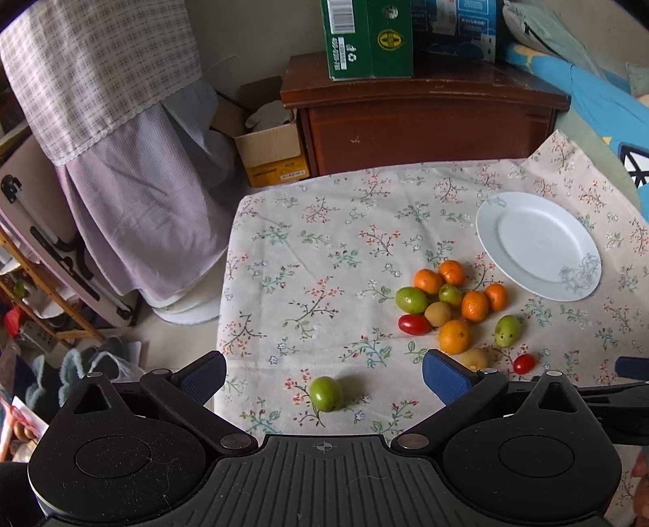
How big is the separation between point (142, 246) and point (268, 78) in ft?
1.762

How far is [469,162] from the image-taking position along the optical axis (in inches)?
17.97

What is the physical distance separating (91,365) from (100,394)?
23.11 inches

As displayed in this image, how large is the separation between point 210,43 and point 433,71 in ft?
1.904

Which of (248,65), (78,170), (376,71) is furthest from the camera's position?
(248,65)

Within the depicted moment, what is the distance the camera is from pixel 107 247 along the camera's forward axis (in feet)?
1.692

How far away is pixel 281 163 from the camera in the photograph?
58.9cm

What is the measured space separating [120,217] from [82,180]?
0.369ft

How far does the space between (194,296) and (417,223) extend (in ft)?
1.757

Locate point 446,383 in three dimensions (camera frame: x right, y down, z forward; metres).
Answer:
(0.049, 0.042, 0.111)

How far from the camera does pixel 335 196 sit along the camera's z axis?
0.453 m

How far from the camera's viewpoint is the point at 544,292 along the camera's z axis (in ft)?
0.942

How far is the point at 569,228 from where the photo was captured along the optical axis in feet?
1.132

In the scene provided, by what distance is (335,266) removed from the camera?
37.1cm

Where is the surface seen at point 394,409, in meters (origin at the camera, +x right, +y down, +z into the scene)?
(0.063, 0.117, 0.253)

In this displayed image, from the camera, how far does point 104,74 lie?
294 millimetres

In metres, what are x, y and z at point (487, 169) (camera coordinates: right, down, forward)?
(0.286, -0.196, 0.455)

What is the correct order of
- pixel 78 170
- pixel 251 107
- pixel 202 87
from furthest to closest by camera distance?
1. pixel 251 107
2. pixel 202 87
3. pixel 78 170

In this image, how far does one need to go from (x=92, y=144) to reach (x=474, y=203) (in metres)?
0.637

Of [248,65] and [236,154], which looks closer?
[236,154]

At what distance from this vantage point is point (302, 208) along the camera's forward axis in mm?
447

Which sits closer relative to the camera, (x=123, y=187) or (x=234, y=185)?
(x=123, y=187)
